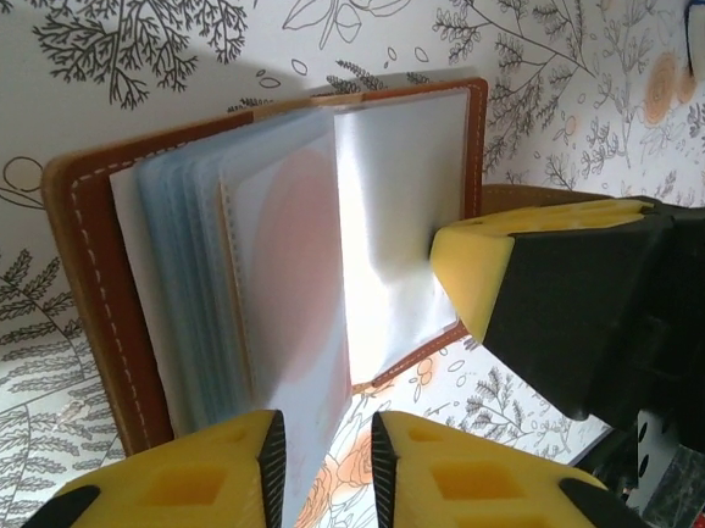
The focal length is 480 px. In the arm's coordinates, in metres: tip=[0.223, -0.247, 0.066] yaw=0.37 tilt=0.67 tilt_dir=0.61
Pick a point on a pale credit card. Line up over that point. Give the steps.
Pale credit card: pixel (293, 257)
Going straight down, the gripper lands at: (275, 388)
Error right in the image ≈ 0.010 m
Error up in the image ≈ 0.028 m
Image right, in the arm's axes = (cos(yaw), sin(yaw)) = (cos(0.37), sin(0.37)) = (0.932, 0.362)
Image up, in the arm's axes = (-sin(yaw), cos(yaw)) = (-0.362, 0.932)
Move = error right × image right + error up × image up = 0.010 × (0.932, 0.362) + 0.028 × (-0.362, 0.932) = (-0.001, 0.030) m
Target = tip + move = (0.223, -0.247) + (-0.001, 0.030) = (0.222, -0.217) m
Length of the move = √((-0.001)² + 0.030²) = 0.030 m
Already lined up (within 0.02 m)? 0.030 ≥ 0.02, so no
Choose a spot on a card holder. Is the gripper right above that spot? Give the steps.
Card holder: pixel (85, 293)
Going straight down, the gripper lands at: (275, 388)
Error right in the image ≈ -0.034 m
Error up in the image ≈ 0.029 m
Image right, in the arm's axes = (cos(yaw), sin(yaw)) = (cos(0.37), sin(0.37)) = (0.932, 0.362)
Image up, in the arm's axes = (-sin(yaw), cos(yaw)) = (-0.362, 0.932)
Move = error right × image right + error up × image up = -0.034 × (0.932, 0.362) + 0.029 × (-0.362, 0.932) = (-0.042, 0.015) m
Target = tip + move = (0.223, -0.247) + (-0.042, 0.015) = (0.181, -0.232) m
Length of the move = √((-0.042)² + 0.015²) = 0.045 m
Lined up (within 0.02 m)? 0.045 ≥ 0.02, so no
